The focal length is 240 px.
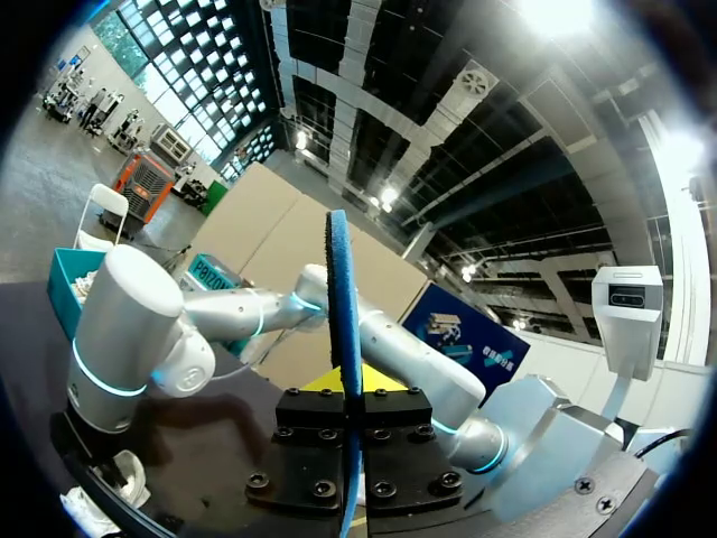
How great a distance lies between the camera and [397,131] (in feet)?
16.271

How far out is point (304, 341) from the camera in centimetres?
212.1

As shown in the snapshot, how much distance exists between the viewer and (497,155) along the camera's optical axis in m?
4.123

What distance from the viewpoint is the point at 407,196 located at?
7.719 m

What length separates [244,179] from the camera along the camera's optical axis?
2277 mm

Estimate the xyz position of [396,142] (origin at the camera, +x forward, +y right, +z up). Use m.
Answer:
(5.853, 1.107, 3.688)

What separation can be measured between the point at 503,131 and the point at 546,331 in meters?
7.088

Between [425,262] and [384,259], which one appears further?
[425,262]

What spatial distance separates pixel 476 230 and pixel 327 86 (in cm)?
609.2

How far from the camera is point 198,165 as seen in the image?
6.273m

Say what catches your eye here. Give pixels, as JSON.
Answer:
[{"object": "insole", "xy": [341, 290]}]

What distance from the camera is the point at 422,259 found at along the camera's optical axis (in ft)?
28.798

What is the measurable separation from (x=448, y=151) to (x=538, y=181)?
2.449m

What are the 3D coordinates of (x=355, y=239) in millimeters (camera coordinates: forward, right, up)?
(2231, -7, 334)

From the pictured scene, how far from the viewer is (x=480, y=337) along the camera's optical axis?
1634 millimetres

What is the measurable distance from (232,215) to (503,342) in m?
2.800

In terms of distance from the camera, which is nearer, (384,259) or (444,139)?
(384,259)

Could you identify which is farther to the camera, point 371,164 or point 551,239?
point 371,164
